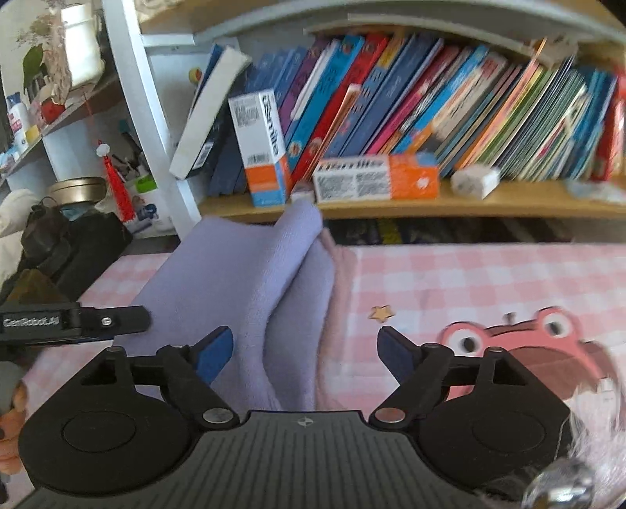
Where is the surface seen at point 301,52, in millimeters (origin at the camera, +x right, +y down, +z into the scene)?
(-3, -255, 291)

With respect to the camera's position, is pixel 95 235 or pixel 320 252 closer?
pixel 320 252

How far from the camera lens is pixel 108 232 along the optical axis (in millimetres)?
443

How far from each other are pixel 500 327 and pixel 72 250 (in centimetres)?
58.9

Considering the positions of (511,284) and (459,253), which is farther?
(459,253)

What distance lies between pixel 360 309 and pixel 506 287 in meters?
0.143

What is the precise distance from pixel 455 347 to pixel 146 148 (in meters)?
0.395

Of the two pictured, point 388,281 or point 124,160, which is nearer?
point 388,281

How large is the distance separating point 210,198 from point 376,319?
32.0cm

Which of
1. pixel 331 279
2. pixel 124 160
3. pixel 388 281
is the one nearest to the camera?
pixel 331 279

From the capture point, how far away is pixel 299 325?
0.555 feet

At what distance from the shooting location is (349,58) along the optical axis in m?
0.280

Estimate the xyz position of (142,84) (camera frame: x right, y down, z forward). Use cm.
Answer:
(-19.1, -20.9, 26.0)

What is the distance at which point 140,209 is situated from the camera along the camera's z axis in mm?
452

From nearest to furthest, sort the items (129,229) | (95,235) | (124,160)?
(95,235) → (129,229) → (124,160)

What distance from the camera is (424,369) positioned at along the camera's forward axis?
0.077 meters

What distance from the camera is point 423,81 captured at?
10.72 inches

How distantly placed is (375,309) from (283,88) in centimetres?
28.3

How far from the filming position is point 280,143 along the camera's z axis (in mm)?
341

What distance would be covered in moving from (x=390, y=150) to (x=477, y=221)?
0.646 ft

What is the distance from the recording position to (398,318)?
0.231 metres

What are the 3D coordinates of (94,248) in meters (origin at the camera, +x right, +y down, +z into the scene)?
(-0.360, -0.024, 0.410)

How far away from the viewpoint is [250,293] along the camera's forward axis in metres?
0.183
